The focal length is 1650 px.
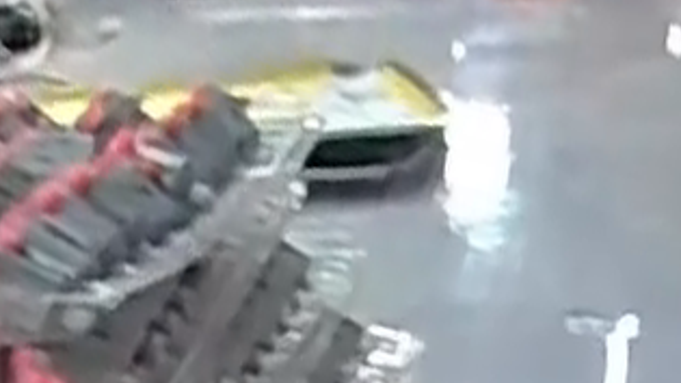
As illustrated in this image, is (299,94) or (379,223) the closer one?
(379,223)

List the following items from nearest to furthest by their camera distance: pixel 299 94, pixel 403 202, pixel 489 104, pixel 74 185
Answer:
pixel 74 185 < pixel 403 202 < pixel 299 94 < pixel 489 104

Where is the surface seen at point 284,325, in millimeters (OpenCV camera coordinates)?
(-20, 47, 585)

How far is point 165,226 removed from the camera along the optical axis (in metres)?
0.497

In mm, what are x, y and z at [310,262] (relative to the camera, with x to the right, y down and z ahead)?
(-12, 28, 651)

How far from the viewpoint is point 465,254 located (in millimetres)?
1109

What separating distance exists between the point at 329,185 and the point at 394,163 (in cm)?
5.6

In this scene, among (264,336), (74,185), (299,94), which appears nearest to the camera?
(74,185)

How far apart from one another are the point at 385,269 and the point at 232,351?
1.946ft

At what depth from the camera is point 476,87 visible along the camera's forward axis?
170.8cm

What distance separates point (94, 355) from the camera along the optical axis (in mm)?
453

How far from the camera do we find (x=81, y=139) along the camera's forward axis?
1.801ft

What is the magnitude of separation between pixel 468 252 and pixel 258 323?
54.0 cm

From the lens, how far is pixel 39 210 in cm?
43.9

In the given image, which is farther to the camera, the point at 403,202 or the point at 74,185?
the point at 403,202

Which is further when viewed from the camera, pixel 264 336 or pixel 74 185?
pixel 264 336

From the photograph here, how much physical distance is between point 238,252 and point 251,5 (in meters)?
1.508

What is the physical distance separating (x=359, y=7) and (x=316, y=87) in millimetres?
706

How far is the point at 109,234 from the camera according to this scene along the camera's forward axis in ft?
1.500

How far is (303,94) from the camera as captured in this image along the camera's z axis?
1.311m

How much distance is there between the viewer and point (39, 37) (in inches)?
67.57

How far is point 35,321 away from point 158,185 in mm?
112

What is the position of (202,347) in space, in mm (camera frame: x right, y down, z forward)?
(-43, 48, 508)
